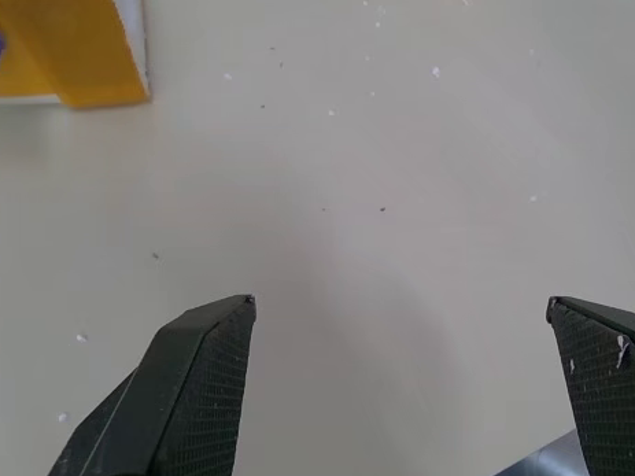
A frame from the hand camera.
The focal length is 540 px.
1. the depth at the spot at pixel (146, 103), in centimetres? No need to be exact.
The depth is 25 cm.
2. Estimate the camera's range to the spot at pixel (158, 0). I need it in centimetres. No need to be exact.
Approximately 28 cm.
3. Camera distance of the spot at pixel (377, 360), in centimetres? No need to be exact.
Depth: 19 cm.
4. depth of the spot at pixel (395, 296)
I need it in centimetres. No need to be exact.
It's about 21 cm away.
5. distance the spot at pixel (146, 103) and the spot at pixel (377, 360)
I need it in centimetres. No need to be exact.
Approximately 15 cm.
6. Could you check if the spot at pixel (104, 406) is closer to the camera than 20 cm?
Yes
